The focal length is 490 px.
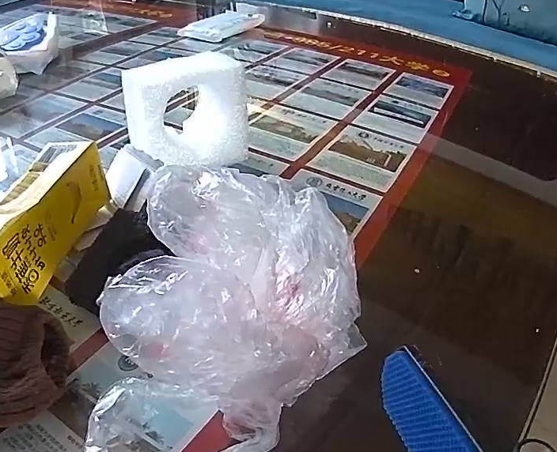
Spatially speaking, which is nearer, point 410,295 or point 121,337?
point 121,337

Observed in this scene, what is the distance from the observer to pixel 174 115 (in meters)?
0.463

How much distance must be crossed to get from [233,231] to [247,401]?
0.195 feet

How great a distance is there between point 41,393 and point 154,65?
250 mm

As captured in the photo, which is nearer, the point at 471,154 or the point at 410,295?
the point at 410,295

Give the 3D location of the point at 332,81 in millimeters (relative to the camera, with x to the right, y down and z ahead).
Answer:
(68, -170, 561)

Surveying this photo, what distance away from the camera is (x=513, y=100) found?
57.1 centimetres

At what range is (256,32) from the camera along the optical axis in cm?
73.9

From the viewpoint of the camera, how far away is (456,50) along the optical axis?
73.5 centimetres

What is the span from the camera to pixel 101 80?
1.781 ft

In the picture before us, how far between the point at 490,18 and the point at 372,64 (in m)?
0.948

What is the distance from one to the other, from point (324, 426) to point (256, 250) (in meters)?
0.100

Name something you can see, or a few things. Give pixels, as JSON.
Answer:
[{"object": "clear plastic bag", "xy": [236, 311]}]

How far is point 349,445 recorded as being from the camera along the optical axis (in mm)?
205

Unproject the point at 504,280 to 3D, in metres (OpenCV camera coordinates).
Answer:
(0.153, 0.036, 0.299)

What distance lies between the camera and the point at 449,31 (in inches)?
46.60

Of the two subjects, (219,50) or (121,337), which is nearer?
(121,337)

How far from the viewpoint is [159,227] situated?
0.169 metres
